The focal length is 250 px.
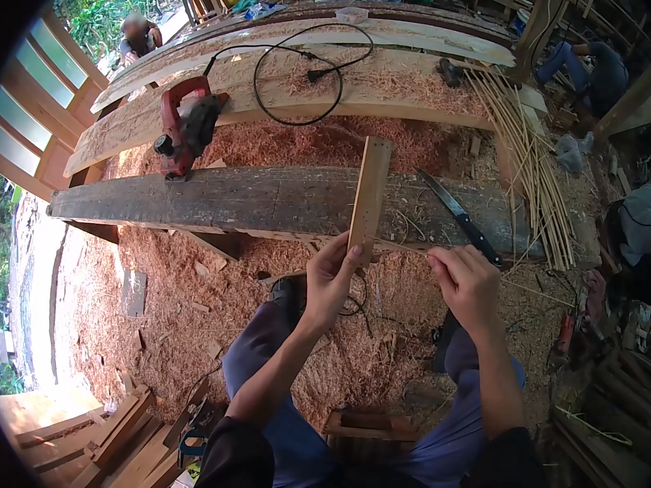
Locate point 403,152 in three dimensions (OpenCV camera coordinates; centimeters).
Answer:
(30.6, -36.9, 91.6)

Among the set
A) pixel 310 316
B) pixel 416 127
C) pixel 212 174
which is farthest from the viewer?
pixel 416 127

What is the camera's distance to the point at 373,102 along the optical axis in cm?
47.8

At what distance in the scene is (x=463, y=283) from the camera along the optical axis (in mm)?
265

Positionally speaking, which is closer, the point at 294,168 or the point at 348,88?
the point at 294,168

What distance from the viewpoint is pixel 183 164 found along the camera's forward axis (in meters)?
0.450

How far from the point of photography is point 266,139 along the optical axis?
2.909 ft

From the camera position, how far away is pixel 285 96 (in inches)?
20.12

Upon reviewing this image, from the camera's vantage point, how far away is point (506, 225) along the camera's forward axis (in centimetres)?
36.3

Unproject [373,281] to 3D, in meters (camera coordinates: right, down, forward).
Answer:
(0.170, 0.135, 0.881)

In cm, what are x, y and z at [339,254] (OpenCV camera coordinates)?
(2.0, 1.4, 35.1)

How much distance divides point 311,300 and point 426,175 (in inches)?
11.21

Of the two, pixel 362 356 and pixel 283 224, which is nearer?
pixel 283 224

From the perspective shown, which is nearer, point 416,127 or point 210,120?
point 210,120

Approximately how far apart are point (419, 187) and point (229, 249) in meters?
0.722

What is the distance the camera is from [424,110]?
465 millimetres

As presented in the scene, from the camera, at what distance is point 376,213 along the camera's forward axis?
1.100 ft

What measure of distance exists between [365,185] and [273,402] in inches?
13.89

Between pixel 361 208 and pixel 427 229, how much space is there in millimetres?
128

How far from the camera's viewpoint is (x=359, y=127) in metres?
0.953

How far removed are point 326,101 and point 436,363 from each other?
908 mm

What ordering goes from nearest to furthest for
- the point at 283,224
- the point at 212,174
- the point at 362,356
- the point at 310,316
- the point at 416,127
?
the point at 310,316 < the point at 283,224 < the point at 212,174 < the point at 362,356 < the point at 416,127

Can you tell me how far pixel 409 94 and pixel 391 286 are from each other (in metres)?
0.637
